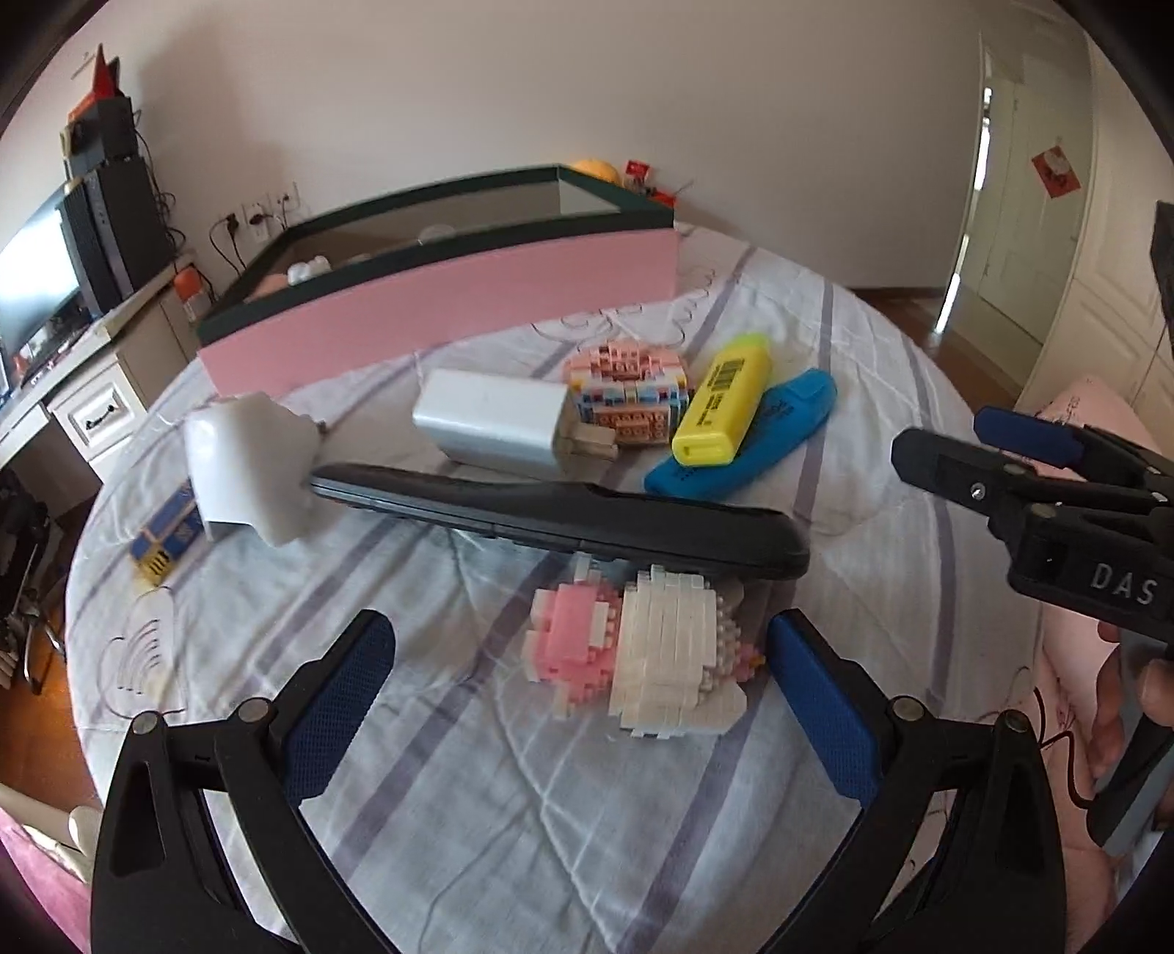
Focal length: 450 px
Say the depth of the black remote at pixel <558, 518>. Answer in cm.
10.9 cm
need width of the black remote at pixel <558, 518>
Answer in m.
0.018 m
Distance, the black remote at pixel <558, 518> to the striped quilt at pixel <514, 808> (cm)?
7.2 cm
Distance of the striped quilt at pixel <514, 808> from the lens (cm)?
8.5 cm
